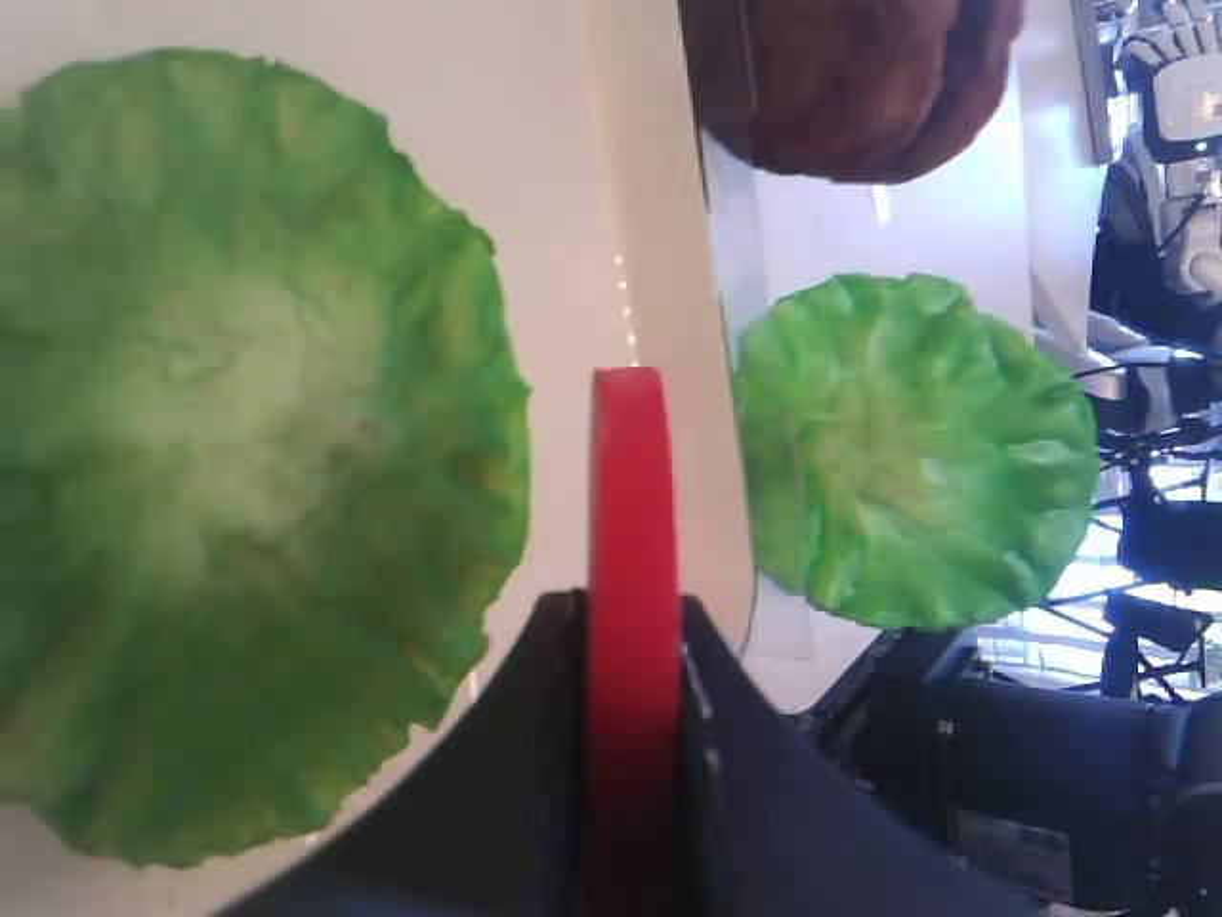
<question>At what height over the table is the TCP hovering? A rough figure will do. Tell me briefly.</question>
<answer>The tips are 3 inches up.</answer>
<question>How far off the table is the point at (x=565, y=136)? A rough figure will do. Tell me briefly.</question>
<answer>Its height is 0 inches.</answer>
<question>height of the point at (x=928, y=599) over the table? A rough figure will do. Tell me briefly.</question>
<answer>It's 2 inches up.</answer>
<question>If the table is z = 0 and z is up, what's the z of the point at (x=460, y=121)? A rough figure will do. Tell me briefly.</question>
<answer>Its height is 0 inches.</answer>
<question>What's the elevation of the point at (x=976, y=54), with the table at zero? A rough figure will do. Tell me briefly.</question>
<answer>Its height is 3 inches.</answer>
